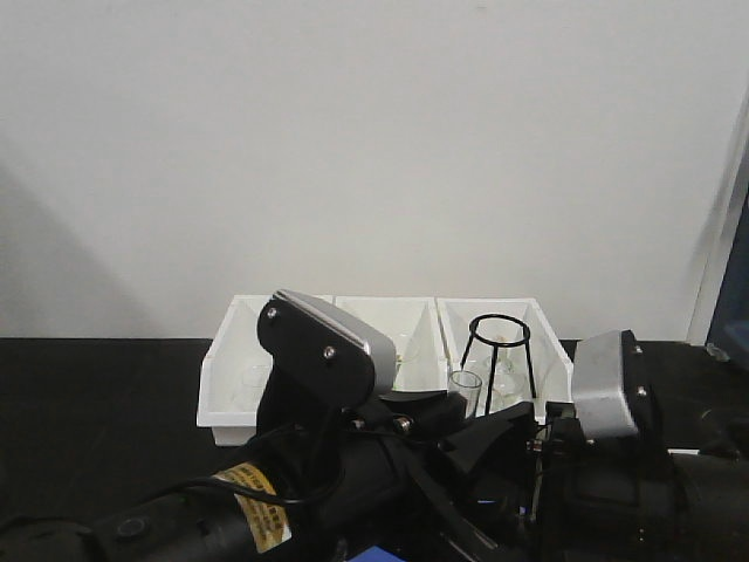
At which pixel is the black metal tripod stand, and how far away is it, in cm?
(473, 331), 89.9 cm
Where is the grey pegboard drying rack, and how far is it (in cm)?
(721, 248), 90.8 cm
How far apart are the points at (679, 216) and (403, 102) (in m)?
0.47
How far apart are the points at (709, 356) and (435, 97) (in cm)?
61.2
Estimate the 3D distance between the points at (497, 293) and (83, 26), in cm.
72.9
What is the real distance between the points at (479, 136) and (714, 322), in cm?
49.9
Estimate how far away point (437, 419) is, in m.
0.33
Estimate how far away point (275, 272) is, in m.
0.94
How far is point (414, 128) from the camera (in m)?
0.85
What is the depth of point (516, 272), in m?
0.94
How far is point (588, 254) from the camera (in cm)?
93.9
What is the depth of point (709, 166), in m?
0.88
